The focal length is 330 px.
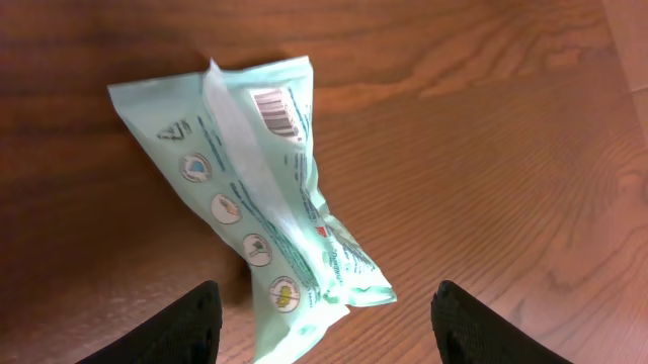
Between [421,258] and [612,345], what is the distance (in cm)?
29.3

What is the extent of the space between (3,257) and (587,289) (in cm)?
44.1

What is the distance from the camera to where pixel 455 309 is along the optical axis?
0.082 metres

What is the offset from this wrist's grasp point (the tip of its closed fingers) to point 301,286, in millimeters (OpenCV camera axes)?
(-9, 5, 26)

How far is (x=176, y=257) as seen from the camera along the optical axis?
5.37 inches

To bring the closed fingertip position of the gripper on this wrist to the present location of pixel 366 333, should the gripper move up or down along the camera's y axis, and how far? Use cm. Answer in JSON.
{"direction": "down", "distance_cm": 4.9}

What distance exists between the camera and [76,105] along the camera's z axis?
0.126m

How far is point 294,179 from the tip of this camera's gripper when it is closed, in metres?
0.053

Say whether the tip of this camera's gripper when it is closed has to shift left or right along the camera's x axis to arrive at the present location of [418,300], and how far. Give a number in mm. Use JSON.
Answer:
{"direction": "right", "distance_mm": 58}

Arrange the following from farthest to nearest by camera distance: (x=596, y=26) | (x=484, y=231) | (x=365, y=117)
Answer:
(x=596, y=26) → (x=484, y=231) → (x=365, y=117)

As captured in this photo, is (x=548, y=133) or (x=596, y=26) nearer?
(x=548, y=133)

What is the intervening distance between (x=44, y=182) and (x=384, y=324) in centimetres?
17.2

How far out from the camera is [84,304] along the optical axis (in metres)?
0.118

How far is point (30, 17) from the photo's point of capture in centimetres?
12.3

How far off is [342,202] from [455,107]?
0.444 ft

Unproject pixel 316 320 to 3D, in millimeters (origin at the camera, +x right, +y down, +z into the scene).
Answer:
(-4, 52, 125)

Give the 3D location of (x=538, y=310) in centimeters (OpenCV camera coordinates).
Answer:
(17.8, 10.9, 27.5)

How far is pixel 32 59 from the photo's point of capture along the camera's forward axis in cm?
12.1

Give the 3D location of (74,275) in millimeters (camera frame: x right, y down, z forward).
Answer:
(-91, 34, 118)

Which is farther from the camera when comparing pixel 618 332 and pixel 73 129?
pixel 618 332

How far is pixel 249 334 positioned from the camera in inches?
5.79

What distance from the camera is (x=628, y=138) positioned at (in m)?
0.474

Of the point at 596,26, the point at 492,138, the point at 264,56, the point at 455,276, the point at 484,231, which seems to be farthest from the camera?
the point at 596,26

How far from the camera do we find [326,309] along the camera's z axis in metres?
0.129

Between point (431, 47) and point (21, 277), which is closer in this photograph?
point (21, 277)

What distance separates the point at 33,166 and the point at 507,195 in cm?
30.4

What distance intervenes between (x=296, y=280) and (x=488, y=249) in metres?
0.188
